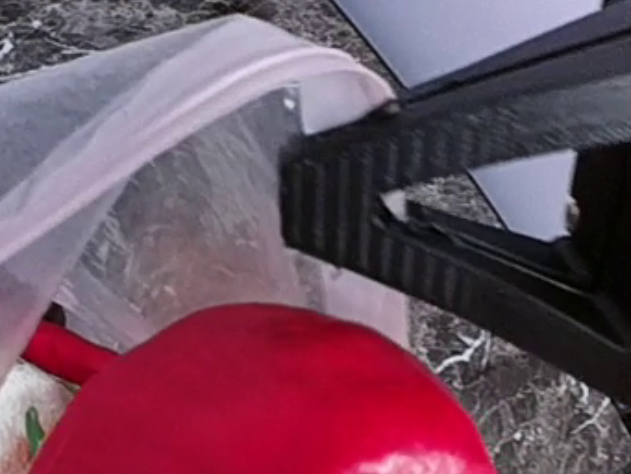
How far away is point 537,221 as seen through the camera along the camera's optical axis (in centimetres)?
67.7

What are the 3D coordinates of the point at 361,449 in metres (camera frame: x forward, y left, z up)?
(0.068, -0.005, -0.024)

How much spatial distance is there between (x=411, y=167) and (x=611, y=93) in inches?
1.22

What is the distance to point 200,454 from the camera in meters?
0.07

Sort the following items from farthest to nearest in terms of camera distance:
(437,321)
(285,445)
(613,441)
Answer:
(613,441) > (437,321) > (285,445)

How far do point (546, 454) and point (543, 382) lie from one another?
0.07 meters

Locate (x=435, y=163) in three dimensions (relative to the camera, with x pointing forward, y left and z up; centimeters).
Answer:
(9.2, -1.8, 1.1)

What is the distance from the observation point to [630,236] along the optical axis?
100mm

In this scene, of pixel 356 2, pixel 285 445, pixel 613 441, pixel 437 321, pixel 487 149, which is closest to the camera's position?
pixel 285 445

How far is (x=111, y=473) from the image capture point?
0.07 metres

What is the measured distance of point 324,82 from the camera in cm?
9.2

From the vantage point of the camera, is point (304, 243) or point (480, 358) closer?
point (304, 243)

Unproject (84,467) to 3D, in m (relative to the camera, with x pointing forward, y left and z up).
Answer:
(0.070, 0.028, -0.028)

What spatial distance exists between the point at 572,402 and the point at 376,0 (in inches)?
18.86

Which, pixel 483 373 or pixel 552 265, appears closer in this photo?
pixel 552 265

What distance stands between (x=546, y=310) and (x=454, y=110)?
35mm

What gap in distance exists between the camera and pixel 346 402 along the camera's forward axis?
0.235 ft

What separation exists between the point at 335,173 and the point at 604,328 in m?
0.05

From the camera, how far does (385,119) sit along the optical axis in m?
0.09

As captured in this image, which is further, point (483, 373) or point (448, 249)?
point (483, 373)

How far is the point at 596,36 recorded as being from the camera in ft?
0.31

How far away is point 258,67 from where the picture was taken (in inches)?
3.23

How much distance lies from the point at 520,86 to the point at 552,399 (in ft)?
1.75
